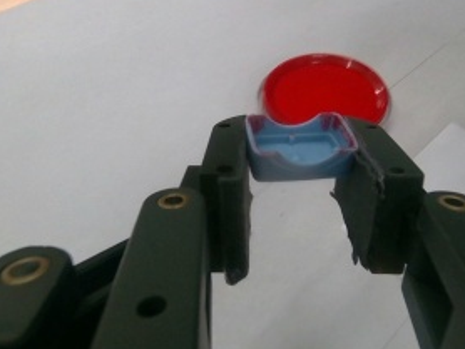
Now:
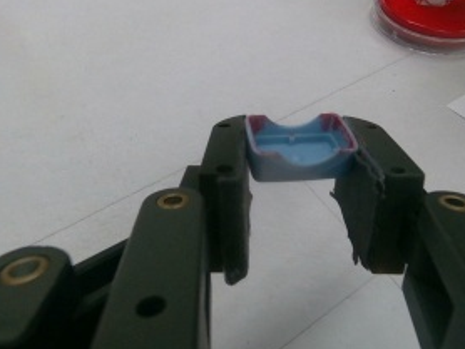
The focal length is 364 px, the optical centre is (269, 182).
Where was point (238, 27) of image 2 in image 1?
[107, 150]
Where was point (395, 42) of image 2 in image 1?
hidden
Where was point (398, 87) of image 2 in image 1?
[286, 209]
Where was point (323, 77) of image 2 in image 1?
hidden
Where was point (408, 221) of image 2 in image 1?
on the gripper
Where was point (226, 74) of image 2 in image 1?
[87, 220]
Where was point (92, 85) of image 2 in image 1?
out of view
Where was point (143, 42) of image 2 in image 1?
out of view
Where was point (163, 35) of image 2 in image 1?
[17, 174]
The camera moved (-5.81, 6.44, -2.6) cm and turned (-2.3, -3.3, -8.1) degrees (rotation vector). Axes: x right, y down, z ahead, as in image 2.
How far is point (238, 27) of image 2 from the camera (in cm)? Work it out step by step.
Same point in image 1: (107, 150)
Lens distortion: small
Without the rotation = (107, 150) rotated by (2.3, 3.3, 8.1) degrees = (138, 115)
Shift in x = 138 − 238 = -100 px
Pixels from centre = 138 − 269 = -131 px
Depth = (focal length × move right − pixels from centre × move ahead) ÷ shift = (364 × (-5.81) − (-131) × (-2.6)) ÷ (-100) = (-2114.84 − 340.6) ÷ (-100) = -2455.44 ÷ (-100) = 24.6 cm
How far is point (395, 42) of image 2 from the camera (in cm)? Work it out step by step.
Same point in image 1: hidden, so can't triangulate
Depth by eye ≈ 23.8 cm
